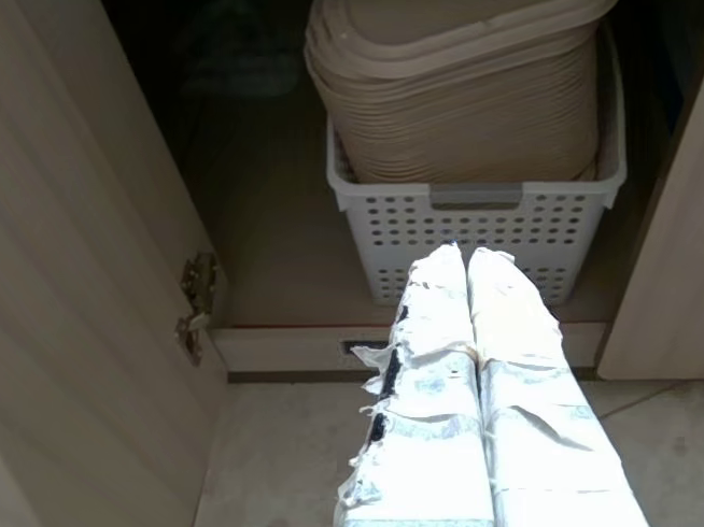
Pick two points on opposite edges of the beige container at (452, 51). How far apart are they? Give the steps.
True span ≈ 22.9 cm
Endpoints: (306, 51), (594, 51)
Span in the image = 594 - 306 = 288 px
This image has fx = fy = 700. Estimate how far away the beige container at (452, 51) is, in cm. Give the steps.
Distance = focal length * true span / span in the image = 700 * 22.9 / 288 = 55.7 cm
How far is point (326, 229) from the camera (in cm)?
81.2
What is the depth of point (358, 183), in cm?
64.2
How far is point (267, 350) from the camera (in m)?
0.732
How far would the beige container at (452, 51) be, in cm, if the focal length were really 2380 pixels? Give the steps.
Distance = focal length * true span / span in the image = 2380 * 22.9 / 288 = 189.2 cm
